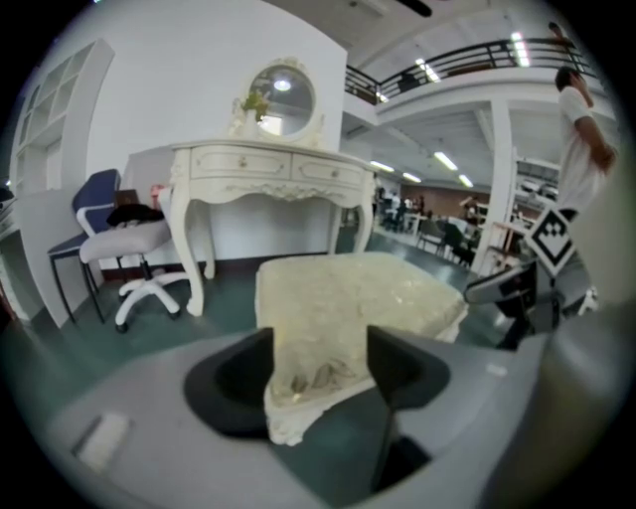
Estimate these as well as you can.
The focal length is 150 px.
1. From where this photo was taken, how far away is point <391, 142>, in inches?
129.8 in.
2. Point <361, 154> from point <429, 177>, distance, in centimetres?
362.9 cm.
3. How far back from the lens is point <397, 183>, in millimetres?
5515 mm.
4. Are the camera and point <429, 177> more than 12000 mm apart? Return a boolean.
False
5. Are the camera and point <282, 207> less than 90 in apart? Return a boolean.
True
